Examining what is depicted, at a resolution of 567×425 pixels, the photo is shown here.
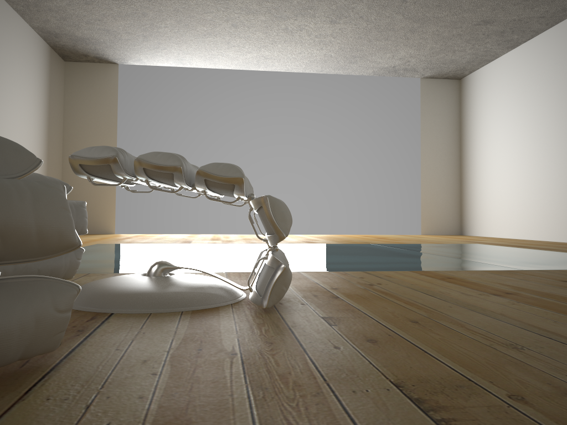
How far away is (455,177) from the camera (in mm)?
7682

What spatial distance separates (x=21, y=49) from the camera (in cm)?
545

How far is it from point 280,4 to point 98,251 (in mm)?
3146

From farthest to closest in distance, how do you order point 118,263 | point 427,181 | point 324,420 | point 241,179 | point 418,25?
point 427,181
point 418,25
point 118,263
point 241,179
point 324,420

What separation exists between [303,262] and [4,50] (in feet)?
13.8

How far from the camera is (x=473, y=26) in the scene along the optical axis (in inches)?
221

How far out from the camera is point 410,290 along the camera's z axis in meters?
1.66

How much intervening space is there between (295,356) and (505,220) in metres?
6.33

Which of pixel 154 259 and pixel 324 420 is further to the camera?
pixel 154 259

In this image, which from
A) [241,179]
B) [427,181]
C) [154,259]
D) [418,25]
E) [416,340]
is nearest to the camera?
[416,340]

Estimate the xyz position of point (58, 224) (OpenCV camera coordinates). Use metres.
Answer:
(-0.36, 0.04, 0.78)

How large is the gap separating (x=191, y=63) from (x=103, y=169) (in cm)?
609

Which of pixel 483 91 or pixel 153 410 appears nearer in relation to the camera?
pixel 153 410

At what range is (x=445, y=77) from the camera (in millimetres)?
7615

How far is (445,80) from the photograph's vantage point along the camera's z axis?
7720 millimetres

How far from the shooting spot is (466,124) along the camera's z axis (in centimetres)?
753

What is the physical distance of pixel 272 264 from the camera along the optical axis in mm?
1265

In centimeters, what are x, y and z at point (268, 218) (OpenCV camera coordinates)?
(-4, 5, 125)

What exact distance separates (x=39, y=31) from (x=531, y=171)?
6.15 m

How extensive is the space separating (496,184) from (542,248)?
2632 mm

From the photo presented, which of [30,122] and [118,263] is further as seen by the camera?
[30,122]

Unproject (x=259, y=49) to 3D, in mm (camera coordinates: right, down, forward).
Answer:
(-315, -1942, 6425)

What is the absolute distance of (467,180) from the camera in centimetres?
750
